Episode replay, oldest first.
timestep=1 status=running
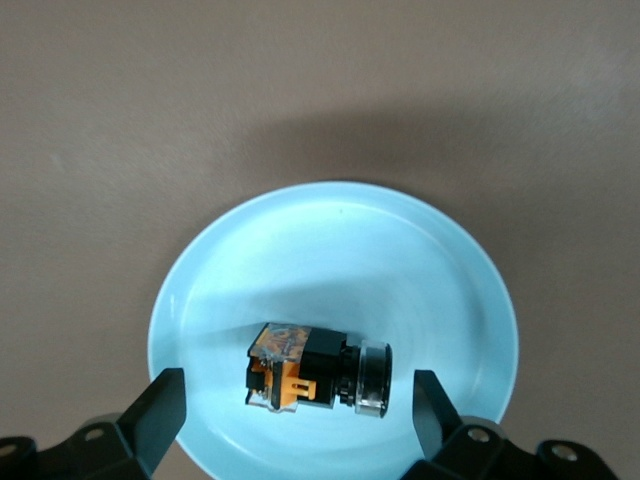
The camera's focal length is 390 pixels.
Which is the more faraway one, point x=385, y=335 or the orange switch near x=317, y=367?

point x=385, y=335

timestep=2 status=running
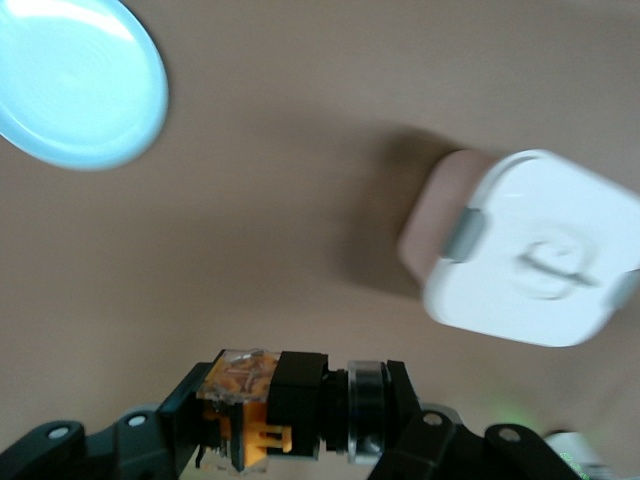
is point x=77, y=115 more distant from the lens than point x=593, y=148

No

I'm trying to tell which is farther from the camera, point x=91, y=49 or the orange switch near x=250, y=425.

point x=91, y=49

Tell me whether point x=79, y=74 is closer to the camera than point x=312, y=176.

Yes

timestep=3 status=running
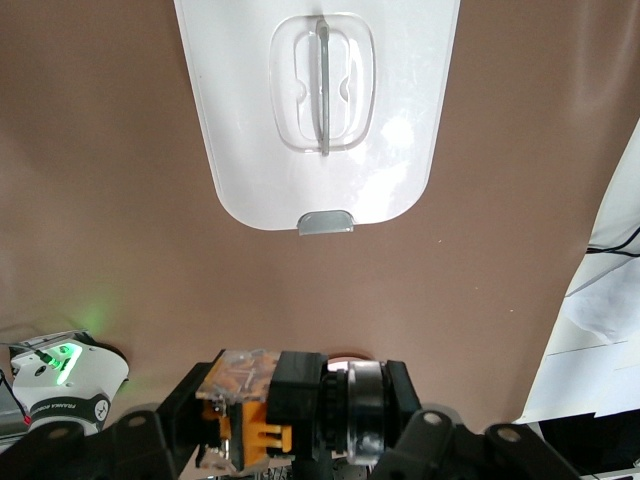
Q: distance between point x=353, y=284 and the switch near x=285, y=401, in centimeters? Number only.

63.3

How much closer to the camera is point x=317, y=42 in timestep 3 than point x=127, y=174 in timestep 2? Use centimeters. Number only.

12.7

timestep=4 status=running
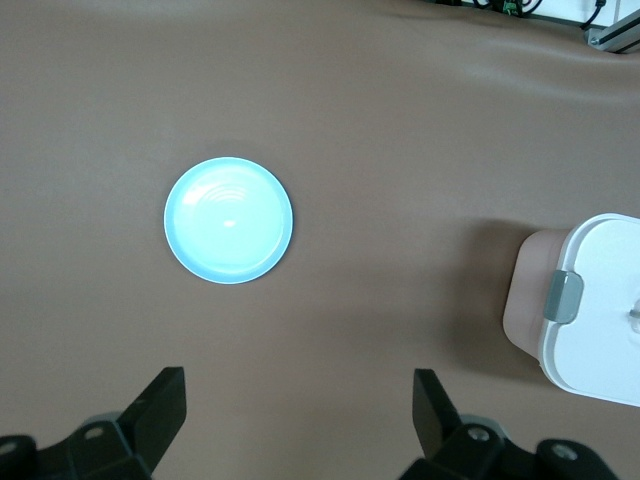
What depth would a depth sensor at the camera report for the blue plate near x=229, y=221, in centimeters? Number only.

57.7

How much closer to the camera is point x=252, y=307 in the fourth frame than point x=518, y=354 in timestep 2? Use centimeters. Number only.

22.2

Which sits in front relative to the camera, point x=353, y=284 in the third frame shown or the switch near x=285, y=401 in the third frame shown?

switch near x=285, y=401 in the third frame shown

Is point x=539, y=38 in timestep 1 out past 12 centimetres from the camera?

Yes

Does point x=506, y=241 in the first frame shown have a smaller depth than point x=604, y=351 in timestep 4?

Yes

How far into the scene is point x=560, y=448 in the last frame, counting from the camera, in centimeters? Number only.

9.6

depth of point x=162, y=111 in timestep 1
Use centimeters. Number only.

18.4

